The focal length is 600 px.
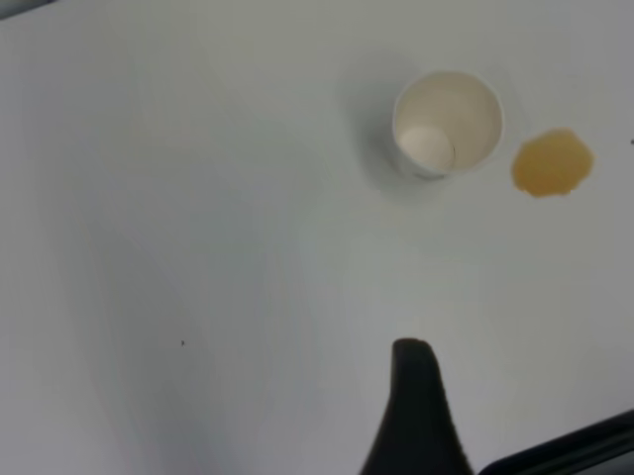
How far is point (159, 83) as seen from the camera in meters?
0.611

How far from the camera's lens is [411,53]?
616 mm

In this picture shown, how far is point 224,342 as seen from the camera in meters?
0.582

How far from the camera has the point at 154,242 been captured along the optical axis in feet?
1.944

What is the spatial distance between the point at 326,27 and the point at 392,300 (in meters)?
0.284

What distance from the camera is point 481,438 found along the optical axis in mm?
575

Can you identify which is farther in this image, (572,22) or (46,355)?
(572,22)

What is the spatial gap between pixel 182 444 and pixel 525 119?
1.506 ft

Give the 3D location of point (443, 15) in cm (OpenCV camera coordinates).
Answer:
(12.1, -23.4, 62.1)

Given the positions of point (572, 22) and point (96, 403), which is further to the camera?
point (572, 22)

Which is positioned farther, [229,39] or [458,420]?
[229,39]

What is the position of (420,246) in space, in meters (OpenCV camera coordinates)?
(0.095, 0.002, 0.595)

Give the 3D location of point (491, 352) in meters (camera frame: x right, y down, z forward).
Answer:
(0.161, 0.104, 0.584)

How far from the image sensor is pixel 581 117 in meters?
0.611

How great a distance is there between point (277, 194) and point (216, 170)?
0.065 m

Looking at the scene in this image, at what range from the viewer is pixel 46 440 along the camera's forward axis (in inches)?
22.48

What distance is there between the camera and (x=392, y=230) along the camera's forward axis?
0.596m

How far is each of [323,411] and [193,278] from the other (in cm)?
17.8

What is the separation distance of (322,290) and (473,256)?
0.151 metres

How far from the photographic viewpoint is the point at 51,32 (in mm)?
616

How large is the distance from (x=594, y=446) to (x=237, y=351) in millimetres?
349
